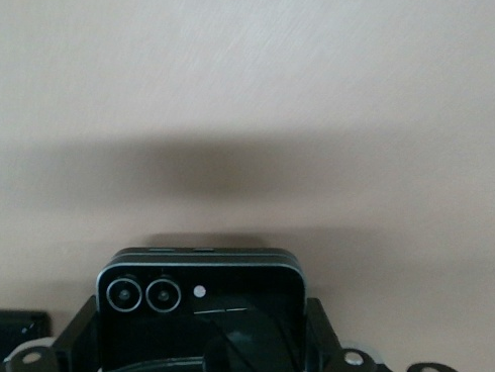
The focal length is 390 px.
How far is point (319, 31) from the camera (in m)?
0.16
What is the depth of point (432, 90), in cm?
16.5
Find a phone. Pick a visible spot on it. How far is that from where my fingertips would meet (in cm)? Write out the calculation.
Where the fingertips would meet: at (204, 311), depth ~ 16.4 cm
Phone: at (202, 322), depth ~ 13.4 cm
Forward = object depth - fingertip depth = 13.4 - 16.4 = -3.0 cm
Right of the fingertips ~ 0.1 cm
Down from the fingertips ~ -0.8 cm
Distance = sqrt(forward**2 + right**2 + down**2) = sqrt((-3.0)**2 + 0.1**2 + (-0.8)**2) = 3.1 cm
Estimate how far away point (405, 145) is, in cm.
16.9
